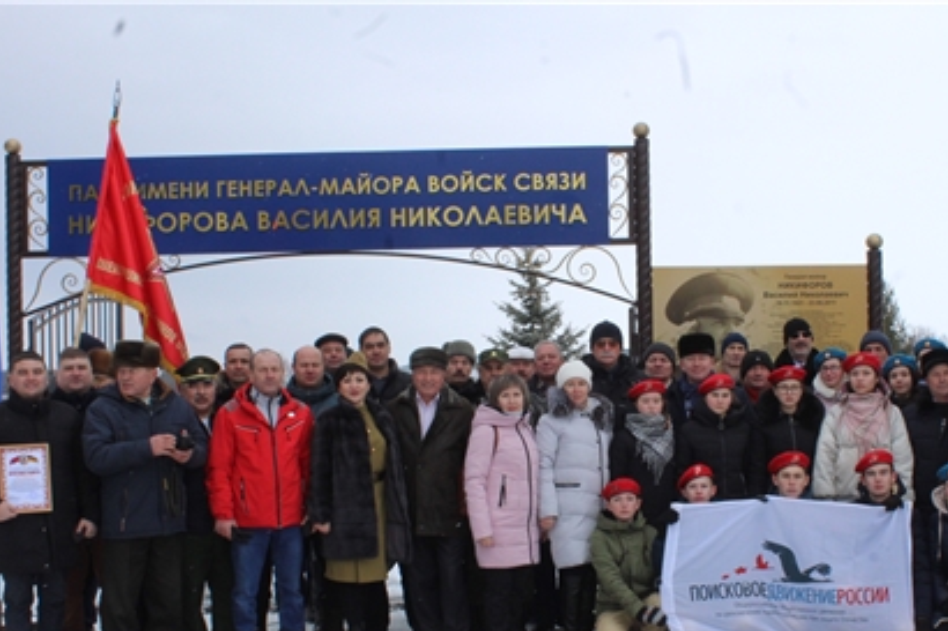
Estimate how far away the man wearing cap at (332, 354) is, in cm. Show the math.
Edges: (320, 336), (335, 372)
Actual span ~ 27.7 cm
Apparent span = sqrt((335 - 320)**2 + (372 - 336)**2) = 39 px
Focal length ~ 1050 px
Distance from the camera = focal length * actual span / apparent span = 1050 * 27.7 / 39 = 745.8 cm
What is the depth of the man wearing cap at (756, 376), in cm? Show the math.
Edges: (763, 351), (751, 401)
Actual span ~ 35.0 cm
Apparent span = sqrt((763 - 751)**2 + (401 - 351)**2) = 51 px
Distance from the camera = focal length * actual span / apparent span = 1050 * 35.0 / 51 = 720.6 cm
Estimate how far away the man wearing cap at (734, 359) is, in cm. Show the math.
Edges: (739, 332), (726, 373)
Actual span ~ 30.6 cm
Apparent span = sqrt((739 - 726)**2 + (373 - 332)**2) = 43 px
Distance from the camera = focal length * actual span / apparent span = 1050 * 30.6 / 43 = 747.2 cm
